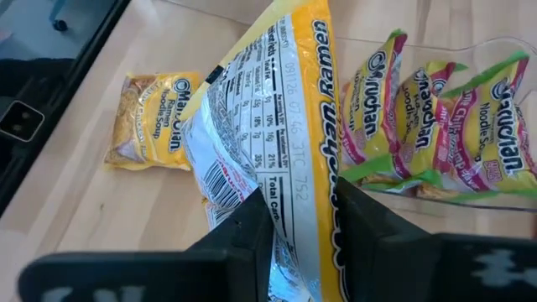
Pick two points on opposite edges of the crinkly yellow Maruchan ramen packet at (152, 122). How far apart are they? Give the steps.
Real size ≈ 12.1 cm
Edges: (147, 167), (158, 73)
Apparent size = √((158 − 147)² + (167 − 73)²) = 95 px
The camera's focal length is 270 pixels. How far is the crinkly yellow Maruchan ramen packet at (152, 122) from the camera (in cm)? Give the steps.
Distance = focal length × real size ÷ apparent size = 270 × 12.1 ÷ 95 = 34.4 cm
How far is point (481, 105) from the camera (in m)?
0.26
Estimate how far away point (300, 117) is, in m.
0.09
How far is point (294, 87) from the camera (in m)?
0.09
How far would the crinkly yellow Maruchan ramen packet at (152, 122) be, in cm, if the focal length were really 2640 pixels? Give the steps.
Distance = focal length × real size ÷ apparent size = 2640 × 12.1 ÷ 95 = 336.3 cm
